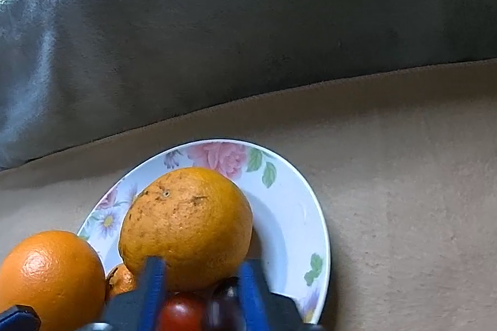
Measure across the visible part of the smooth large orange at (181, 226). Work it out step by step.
Actual span ≈ 6.5 cm
Endpoints: (130, 206), (247, 252)
Span in pixels = sqrt((247 - 130)^2 + (252 - 206)^2) = 126 px
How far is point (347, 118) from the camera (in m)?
0.21
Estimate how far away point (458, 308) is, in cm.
12.0
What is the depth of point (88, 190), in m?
0.31
